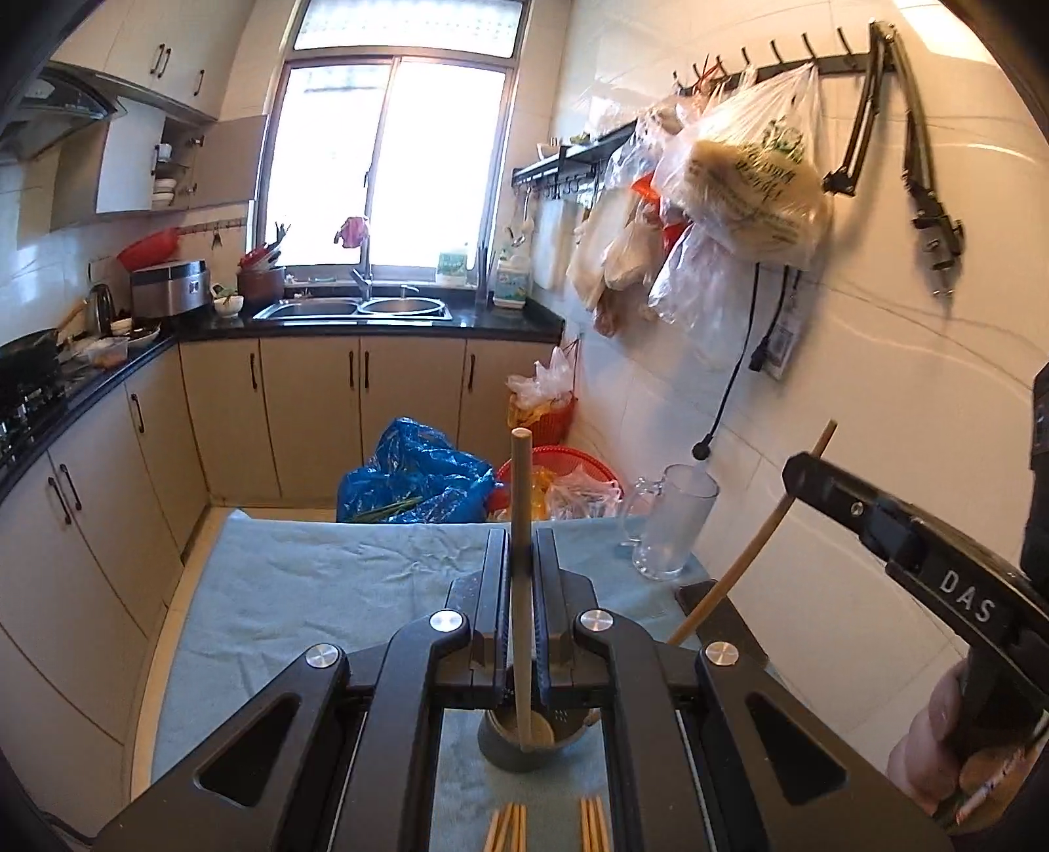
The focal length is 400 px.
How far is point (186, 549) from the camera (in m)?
1.13
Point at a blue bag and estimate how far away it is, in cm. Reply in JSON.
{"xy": [413, 463], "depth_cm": 87.8}
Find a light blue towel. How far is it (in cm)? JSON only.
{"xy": [282, 587], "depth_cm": 40.0}
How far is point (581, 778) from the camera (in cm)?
27.0
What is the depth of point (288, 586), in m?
0.40
